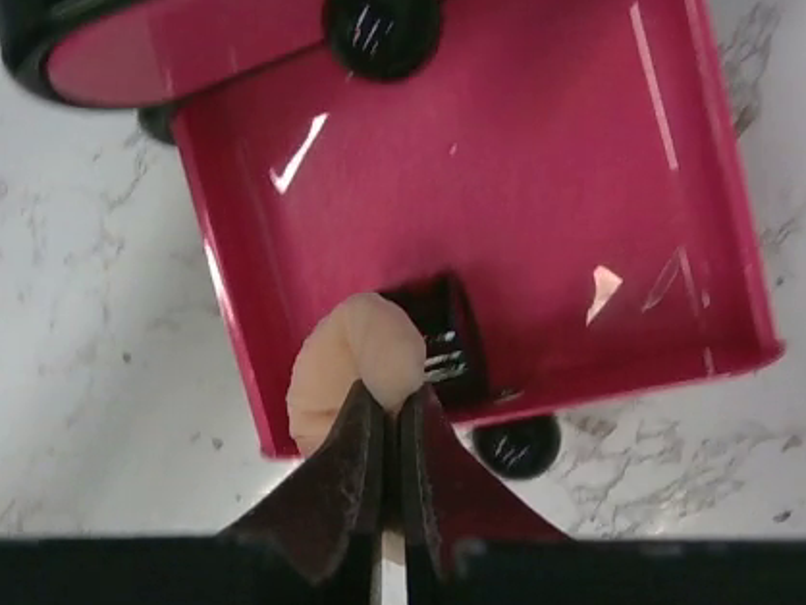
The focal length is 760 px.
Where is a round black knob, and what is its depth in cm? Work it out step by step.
Location: (380, 8)
Edge pixels: (324, 20), (440, 20)
Size in pixels = 440 - 324 = 116 px
Physical size ≈ 2.8 cm
Distance from the camera = focal length × physical size / size in pixels = 760 × 2.8 / 116 = 18.3 cm
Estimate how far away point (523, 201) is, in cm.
26.4
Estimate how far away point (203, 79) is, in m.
0.219
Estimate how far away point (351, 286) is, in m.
0.280
